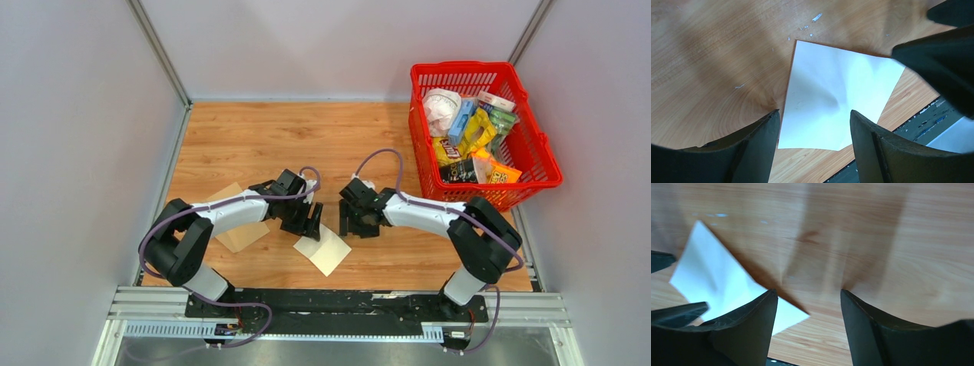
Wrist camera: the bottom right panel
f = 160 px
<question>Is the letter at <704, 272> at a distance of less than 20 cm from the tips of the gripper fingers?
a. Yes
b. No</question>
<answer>a</answer>
